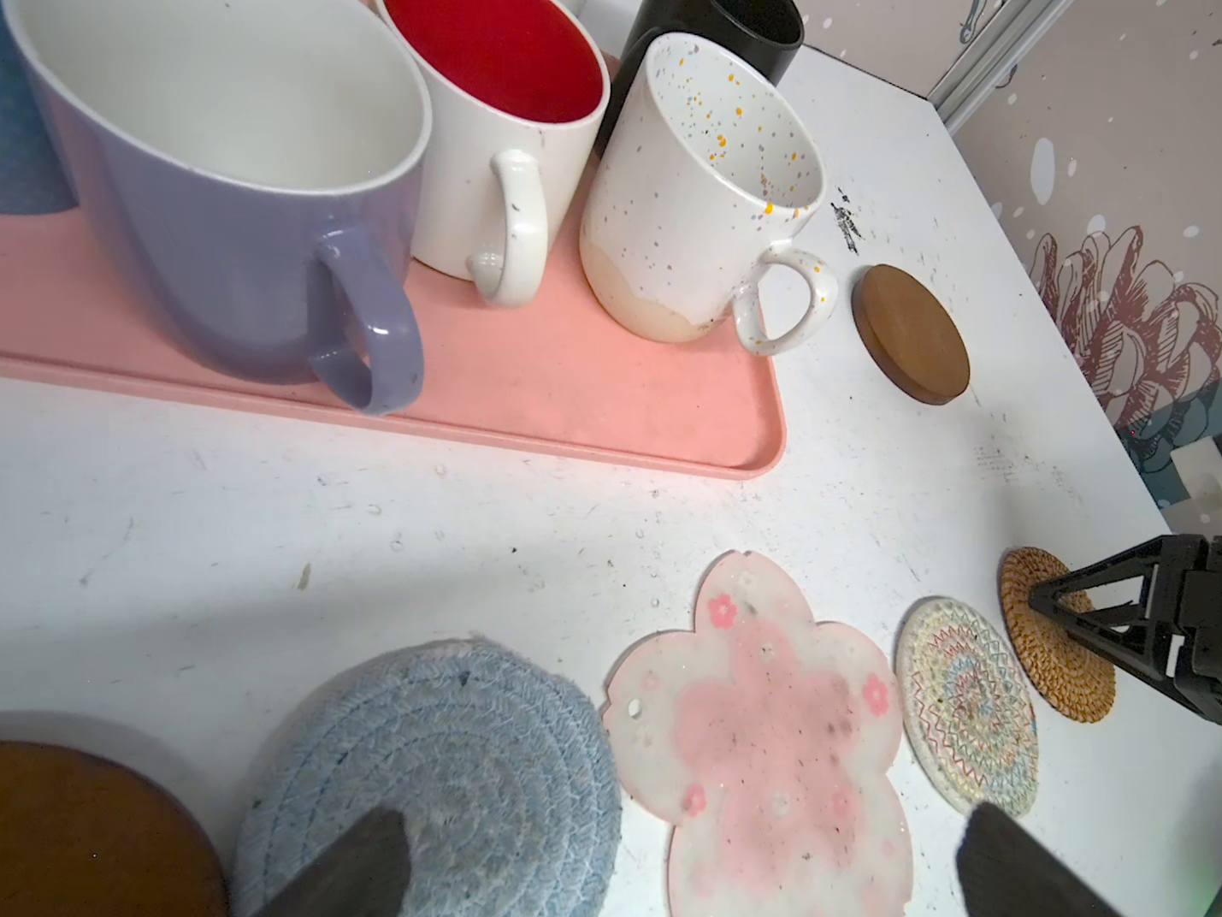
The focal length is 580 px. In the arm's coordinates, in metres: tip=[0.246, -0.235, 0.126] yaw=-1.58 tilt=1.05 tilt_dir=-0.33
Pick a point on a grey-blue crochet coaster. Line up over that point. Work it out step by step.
Grey-blue crochet coaster: pixel (466, 755)
Where the gripper would land: (502, 840)
Offset right in the picture ≈ -0.015 m
Offset up in the picture ≈ 0.022 m
Picture right, in the arm's axes = (cos(yaw), sin(yaw)) = (cos(-1.58), sin(-1.58)) = (-0.009, -1.000)
Picture up, in the arm's axes = (-sin(yaw), cos(yaw)) = (1.000, -0.009)
Move = offset right × picture right + offset up × picture up = -0.015 × (-0.009, -1.000) + 0.022 × (1.000, -0.009) = (0.022, 0.015) m
Target = tip + move = (0.246, -0.235) + (0.022, 0.015) = (0.268, -0.220) m
Length of the move = √(0.022² + 0.015²) = 0.027 m
Lined up to begin with (within 0.02 m)? 0.027 ≥ 0.02, so no
